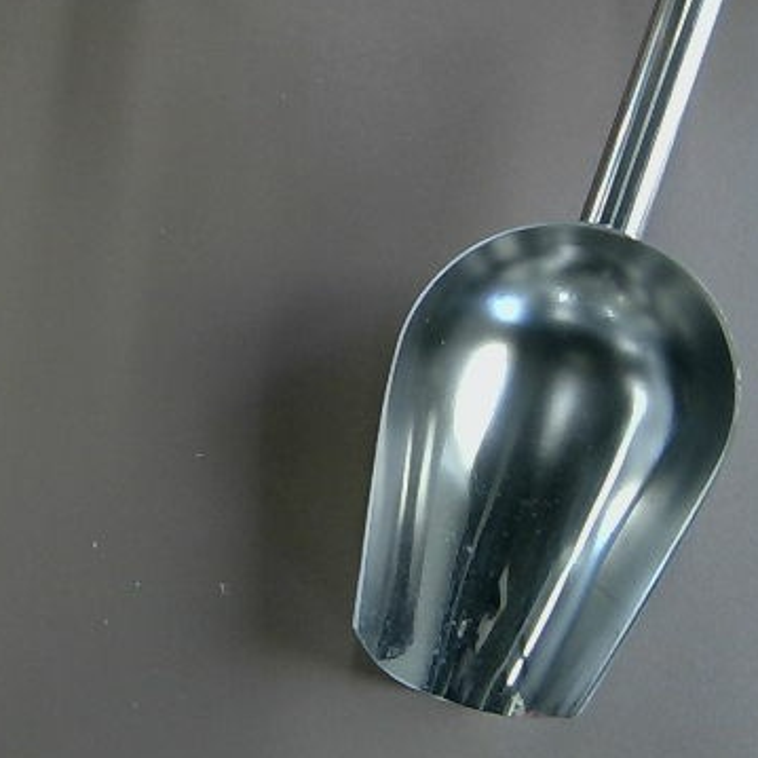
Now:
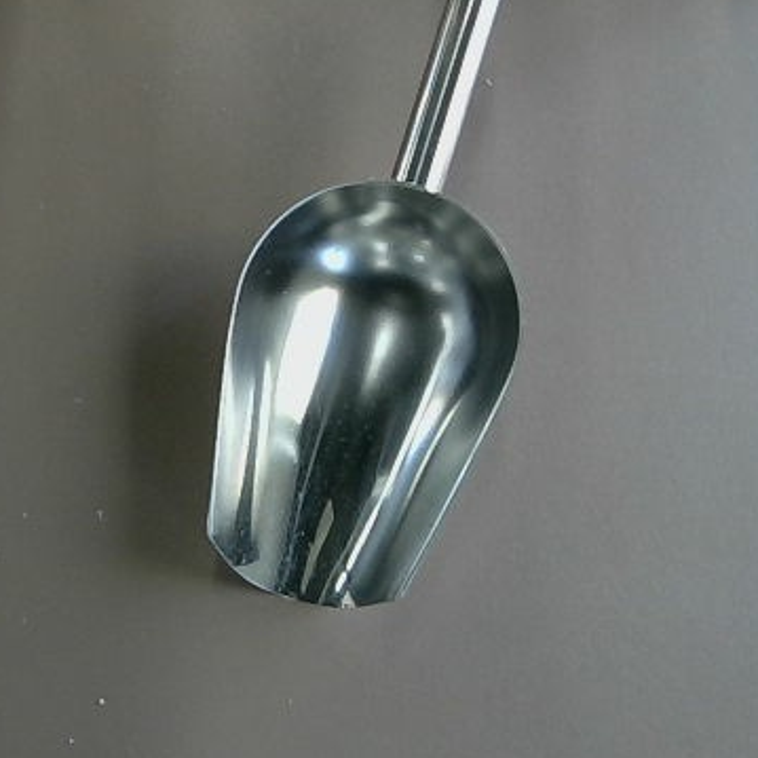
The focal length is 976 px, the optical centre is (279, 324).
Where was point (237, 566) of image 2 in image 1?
[382, 660]
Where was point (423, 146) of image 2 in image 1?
[621, 183]
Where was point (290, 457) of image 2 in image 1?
[449, 537]
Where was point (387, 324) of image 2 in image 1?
[568, 388]
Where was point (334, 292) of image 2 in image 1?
[504, 347]
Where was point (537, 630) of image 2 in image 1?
[728, 750]
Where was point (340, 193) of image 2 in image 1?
[519, 235]
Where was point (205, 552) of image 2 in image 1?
[342, 637]
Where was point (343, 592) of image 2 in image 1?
[508, 698]
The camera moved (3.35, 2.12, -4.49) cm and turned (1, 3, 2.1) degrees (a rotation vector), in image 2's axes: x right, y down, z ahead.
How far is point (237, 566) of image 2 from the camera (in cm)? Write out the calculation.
Match in image 1: (382, 660)
Lens distortion: small
Corrected for the turn = (382, 660) rotated by (-1, -3, -2.1) degrees = (344, 675)
Shift in y = 675 - 566 = 109 px
Pixels from centre = 675 - 324 = 351 px
Depth = (focal length · move down - pixels from centre · move ahead) / shift = (976 · 2.12 - 351 · (-4.49)) / 109 = (2069.12 - (-1575.99)) / 109 = 3645.11 / 109 = 33.4 cm
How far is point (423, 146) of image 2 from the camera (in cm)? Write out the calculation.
Match in image 1: (621, 183)
Lens distortion: small
Corrected for the turn = (621, 183) rotated by (-1, -3, -2.1) degrees = (559, 191)
Shift in x = 559 - 423 = 136 px
Pixels from centre = 559 - 279 = 280 px
Depth = (focal length · move right - pixels from centre · move ahead) / shift = (976 · 3.35 - 280 · (-4.49)) / 136 = (3269.6 - (-1257.2)) / 136 = 4526.8 / 136 = 33.3 cm
